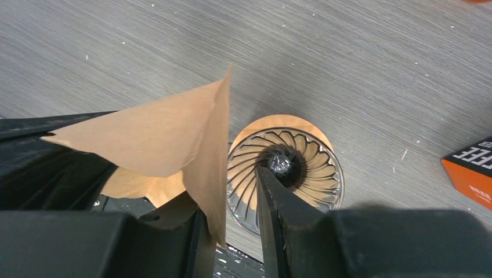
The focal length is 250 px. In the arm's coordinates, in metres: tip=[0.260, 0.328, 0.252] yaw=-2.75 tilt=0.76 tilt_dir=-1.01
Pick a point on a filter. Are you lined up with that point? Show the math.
Filter: pixel (156, 136)
Going straight down, the gripper lands at: (257, 144)
Gap right in the picture ≈ -0.021 m
Gap up in the picture ≈ 0.027 m
Picture right, in the arm's axes = (cos(yaw), sin(yaw)) = (cos(-2.75), sin(-2.75)) = (-0.924, -0.382)
Picture up, in the arm's axes = (-sin(yaw), cos(yaw)) = (0.382, -0.924)
Move = gap right × picture right + gap up × picture up = -0.021 × (-0.924, -0.382) + 0.027 × (0.382, -0.924) = (0.030, -0.017) m
Goal = tip + move = (0.260, 0.328) + (0.030, -0.017) = (0.290, 0.311) m
Distance to move = √(0.030² + (-0.017)²) = 0.034 m
Lined up (within 0.02 m)? 0.034 ≥ 0.02, so no
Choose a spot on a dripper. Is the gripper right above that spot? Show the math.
Dripper: pixel (307, 156)
Going straight down, the gripper lands at: (257, 144)
Gap right in the picture ≈ 0.051 m
Gap up in the picture ≈ -0.009 m
Picture right, in the arm's axes = (cos(yaw), sin(yaw)) = (cos(-2.75), sin(-2.75)) = (-0.924, -0.382)
Picture up, in the arm's axes = (-sin(yaw), cos(yaw)) = (0.382, -0.924)
Move = gap right × picture right + gap up × picture up = 0.051 × (-0.924, -0.382) + (-0.009) × (0.382, -0.924) = (-0.051, -0.011) m
Goal = tip + move = (0.260, 0.328) + (-0.051, -0.011) = (0.209, 0.317) m
Distance to move = √((-0.051)² + (-0.011)²) = 0.052 m
Lined up (within 0.02 m)? 0.052 ≥ 0.02, so no
